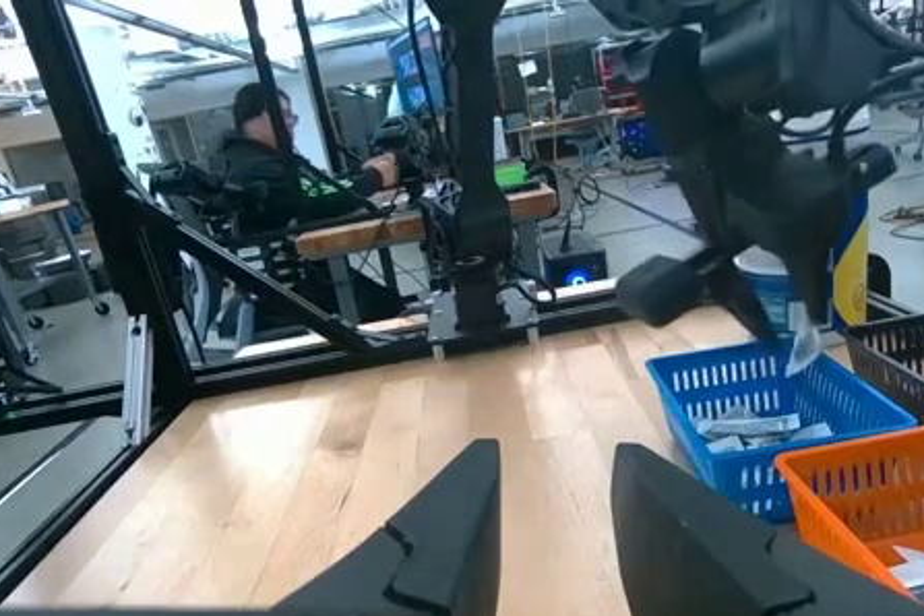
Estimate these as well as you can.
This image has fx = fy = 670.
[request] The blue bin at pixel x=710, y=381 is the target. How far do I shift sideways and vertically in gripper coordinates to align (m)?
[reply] 0.150 m right, 0.127 m down
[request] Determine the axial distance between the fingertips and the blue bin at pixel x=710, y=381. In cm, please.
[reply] Roughly 37.7 cm
